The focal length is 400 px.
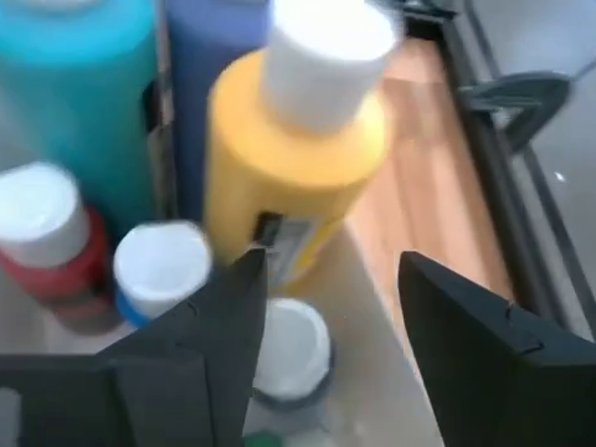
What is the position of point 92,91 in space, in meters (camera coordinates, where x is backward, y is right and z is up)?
(-0.108, -0.055, 0.036)

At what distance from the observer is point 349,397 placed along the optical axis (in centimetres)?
18.5

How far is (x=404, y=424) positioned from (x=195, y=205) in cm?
12.5

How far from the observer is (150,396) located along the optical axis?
0.043 m

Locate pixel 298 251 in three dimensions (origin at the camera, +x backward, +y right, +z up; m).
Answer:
(-0.128, 0.000, -0.009)

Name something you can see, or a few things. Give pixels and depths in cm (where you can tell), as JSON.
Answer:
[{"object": "yellow bottle", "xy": [294, 168], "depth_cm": 9.7}, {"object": "small white-capped bottle", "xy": [284, 350]}, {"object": "teal bottle", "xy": [75, 75], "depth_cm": 10.3}]

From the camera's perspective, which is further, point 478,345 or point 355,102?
point 355,102

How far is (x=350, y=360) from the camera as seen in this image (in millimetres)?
181

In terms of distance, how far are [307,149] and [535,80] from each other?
0.291 m

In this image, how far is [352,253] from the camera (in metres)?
0.168

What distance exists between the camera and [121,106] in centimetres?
11.7

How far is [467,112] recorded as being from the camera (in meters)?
0.324

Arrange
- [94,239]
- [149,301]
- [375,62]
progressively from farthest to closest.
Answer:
[94,239] > [149,301] > [375,62]

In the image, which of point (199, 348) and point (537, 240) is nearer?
point (199, 348)

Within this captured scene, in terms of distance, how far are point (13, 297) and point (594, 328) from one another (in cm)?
158.6

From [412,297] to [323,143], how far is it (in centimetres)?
4.2

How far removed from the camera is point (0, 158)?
0.161 m

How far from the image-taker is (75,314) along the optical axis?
162mm
